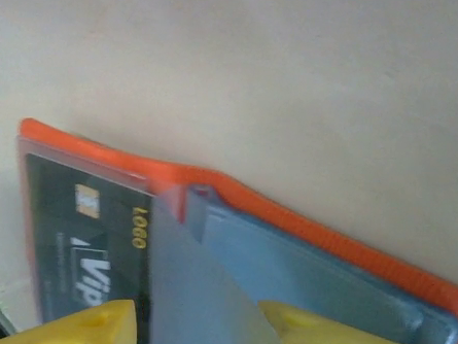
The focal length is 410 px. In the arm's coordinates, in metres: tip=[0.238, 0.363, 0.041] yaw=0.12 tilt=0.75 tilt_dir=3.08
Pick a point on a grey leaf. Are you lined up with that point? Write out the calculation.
Grey leaf: pixel (202, 272)
Spot straight below the gripper: (248, 279)
Offset right in the image ≈ -0.014 m
Offset up in the image ≈ -0.002 m
Image right, in the arm's axes = (cos(yaw), sin(yaw)) = (cos(0.12), sin(0.12)) = (0.993, 0.120)
Image up, in the arm's axes = (-sin(yaw), cos(yaw)) = (-0.120, 0.993)
Move = offset right × image right + offset up × image up = -0.014 × (0.993, 0.120) + (-0.002) × (-0.120, 0.993) = (-0.014, -0.004) m
New position = tip + move = (0.238, 0.363) + (-0.014, -0.004) = (0.224, 0.359) m
Length of the move = √((-0.014)² + (-0.004)²) = 0.015 m
Lined up (within 0.02 m)? 0.015 < 0.02, so yes
